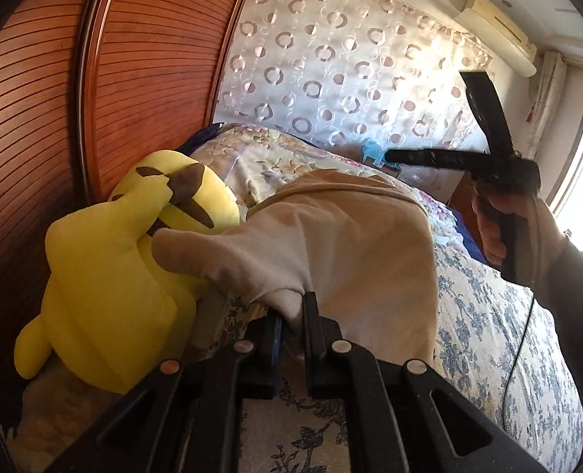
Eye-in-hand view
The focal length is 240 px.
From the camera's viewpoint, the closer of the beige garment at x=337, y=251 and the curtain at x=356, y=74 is the beige garment.
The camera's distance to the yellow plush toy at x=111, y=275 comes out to 0.17 meters.
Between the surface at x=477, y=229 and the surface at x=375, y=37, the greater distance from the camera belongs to the surface at x=477, y=229.
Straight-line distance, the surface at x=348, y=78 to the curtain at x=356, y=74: 0.07 meters.
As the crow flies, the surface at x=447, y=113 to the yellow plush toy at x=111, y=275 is 2.23 meters.
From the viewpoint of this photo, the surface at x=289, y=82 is 1.59 meters away.
